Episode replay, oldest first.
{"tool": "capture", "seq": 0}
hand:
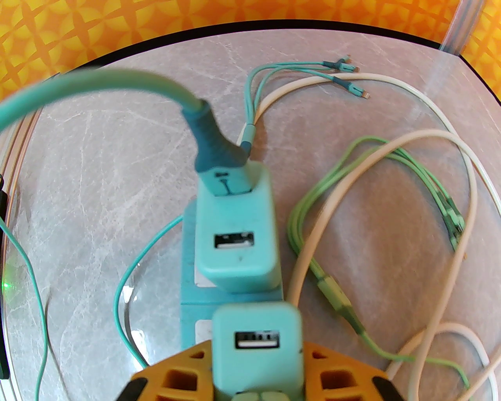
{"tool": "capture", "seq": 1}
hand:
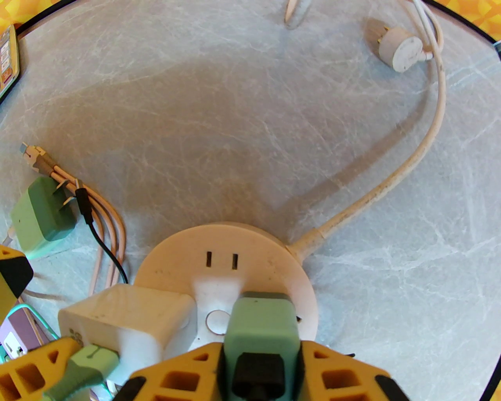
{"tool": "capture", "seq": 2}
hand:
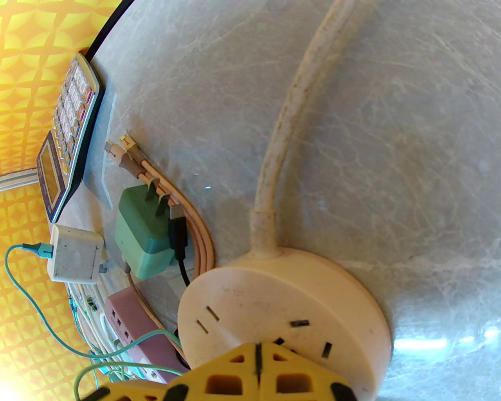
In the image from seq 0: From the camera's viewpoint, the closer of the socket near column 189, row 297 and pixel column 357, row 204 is the socket near column 189, row 297.
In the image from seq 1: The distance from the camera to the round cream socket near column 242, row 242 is 123 mm.
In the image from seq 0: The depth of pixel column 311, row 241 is 155 mm.
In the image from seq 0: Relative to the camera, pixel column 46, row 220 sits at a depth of 173 mm.
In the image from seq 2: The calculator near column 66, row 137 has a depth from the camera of 210 mm.
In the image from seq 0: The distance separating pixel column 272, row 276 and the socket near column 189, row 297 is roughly 52 mm.
